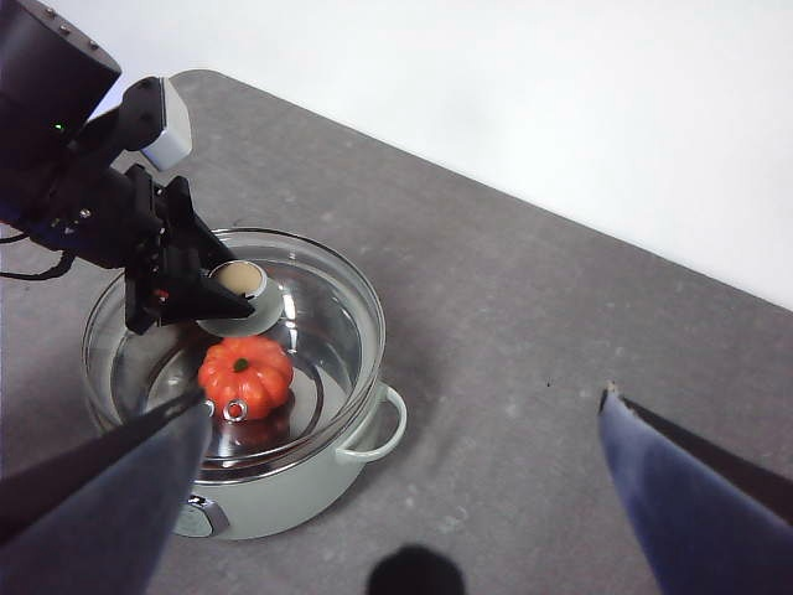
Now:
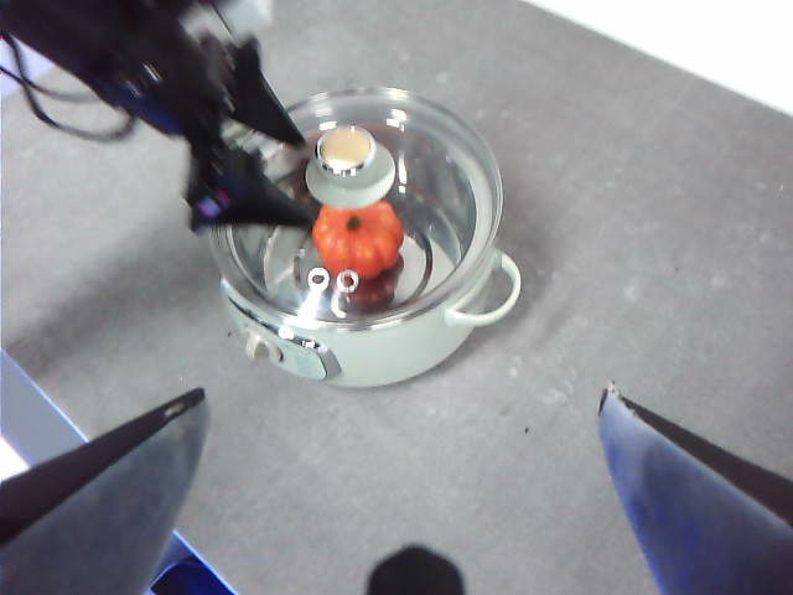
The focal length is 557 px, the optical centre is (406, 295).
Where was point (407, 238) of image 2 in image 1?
[297, 373]
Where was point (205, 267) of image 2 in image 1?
[77, 419]
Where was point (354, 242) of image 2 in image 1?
[242, 383]
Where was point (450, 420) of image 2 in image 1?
[348, 563]
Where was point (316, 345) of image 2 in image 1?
[201, 500]
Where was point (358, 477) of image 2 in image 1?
out of view
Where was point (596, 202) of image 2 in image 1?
[473, 327]
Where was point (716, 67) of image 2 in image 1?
[562, 205]
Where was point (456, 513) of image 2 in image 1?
out of view
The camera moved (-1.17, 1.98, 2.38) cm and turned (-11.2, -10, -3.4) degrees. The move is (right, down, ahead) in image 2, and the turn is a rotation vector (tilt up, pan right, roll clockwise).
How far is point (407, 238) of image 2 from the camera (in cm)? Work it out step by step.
Match in image 1: (297, 373)
Lens distortion: small
With the camera's turn undone = (297, 373) rotated by (11.2, 10, 3.4) degrees = (395, 259)
Parallax in y = 259 - 238 = 21 px
Pixels from centre = 259 - 295 = -36 px
Depth = (focal length × move down - pixels from centre × move ahead) / parallax = (557 × 1.98 - (-36) × 2.38) / 21 = (1102.86 - (-85.68)) / 21 = 1188.54 / 21 = 56.6 cm
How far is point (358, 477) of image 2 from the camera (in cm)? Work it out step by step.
Match in image 1: out of view, so can't triangulate
Depth ≈ 48.3 cm
